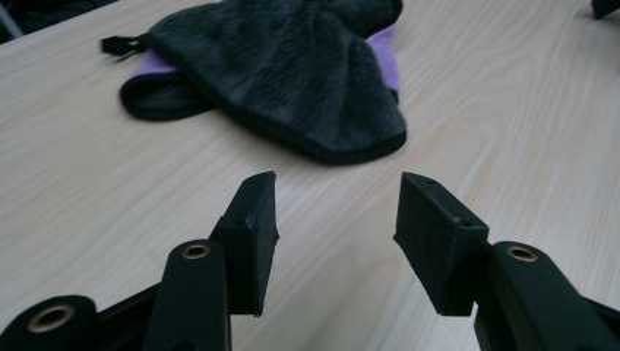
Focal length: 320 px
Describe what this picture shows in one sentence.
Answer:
A dark, fuzzy cloth with purple on its other side lies crumpled on a light wood-grain table, in front of two black gripper fingers.
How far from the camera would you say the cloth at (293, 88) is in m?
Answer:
approximately 0.202 meters
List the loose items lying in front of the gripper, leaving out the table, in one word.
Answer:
Cloth
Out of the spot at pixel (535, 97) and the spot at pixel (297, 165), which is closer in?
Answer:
the spot at pixel (297, 165)
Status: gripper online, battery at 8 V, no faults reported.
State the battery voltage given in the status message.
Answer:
The battery voltage is 8 V.
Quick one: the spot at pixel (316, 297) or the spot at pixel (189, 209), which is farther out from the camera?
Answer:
the spot at pixel (189, 209)
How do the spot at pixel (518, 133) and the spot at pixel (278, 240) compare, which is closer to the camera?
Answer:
the spot at pixel (278, 240)
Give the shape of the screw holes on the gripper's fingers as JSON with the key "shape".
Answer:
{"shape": "round"}
